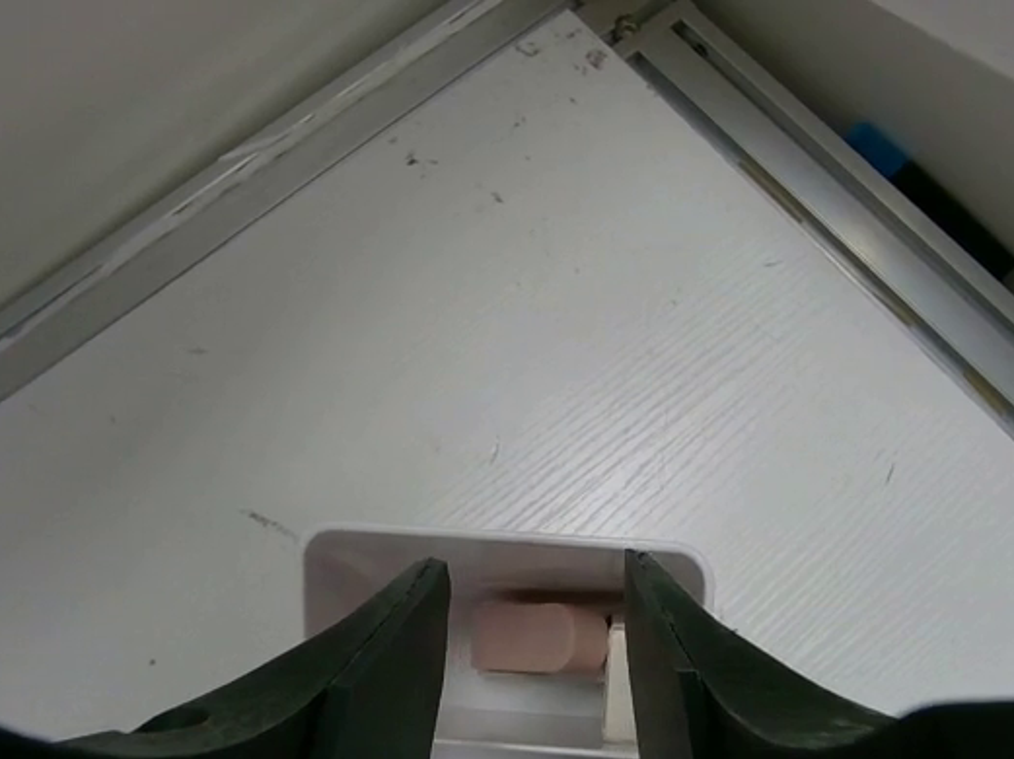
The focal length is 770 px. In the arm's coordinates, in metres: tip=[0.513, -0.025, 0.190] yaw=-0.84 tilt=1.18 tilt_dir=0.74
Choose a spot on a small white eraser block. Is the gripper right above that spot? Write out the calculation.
Small white eraser block: at (617, 719)
Where the gripper would land: (560, 627)
Error right in the picture: about 0.017 m
Error up in the picture: about -0.027 m
Picture right, in the arm's axes = (cos(yaw), sin(yaw)) = (cos(-0.84), sin(-0.84)) = (0.667, -0.745)
Picture up, in the arm's axes = (-sin(yaw), cos(yaw)) = (0.745, 0.667)
Move = error right * picture right + error up * picture up = 0.017 * (0.667, -0.745) + (-0.027) * (0.745, 0.667) = (-0.009, -0.031) m
Goal = tip + move = (0.513, -0.025) + (-0.009, -0.031) = (0.504, -0.056) m
Length of the move = sqrt((-0.009)^2 + (-0.031)^2) = 0.032 m
Lined up (within 0.02 m)? 0.032 >= 0.02, so no
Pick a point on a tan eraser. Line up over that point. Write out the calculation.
Tan eraser: at (516, 637)
Where the gripper would land: (560, 627)
Error right in the picture: about -0.015 m
Error up in the picture: about -0.002 m
Picture right, in the arm's axes = (cos(yaw), sin(yaw)) = (cos(-0.84), sin(-0.84)) = (0.667, -0.745)
Picture up, in the arm's axes = (-sin(yaw), cos(yaw)) = (0.745, 0.667)
Move = error right * picture right + error up * picture up = -0.015 * (0.667, -0.745) + (-0.002) * (0.745, 0.667) = (-0.011, 0.010) m
Goal = tip + move = (0.513, -0.025) + (-0.011, 0.010) = (0.502, -0.015) m
Length of the move = sqrt((-0.011)^2 + 0.010^2) = 0.015 m
Lined up before the move (within 0.02 m)? 0.015 < 0.02, so yes
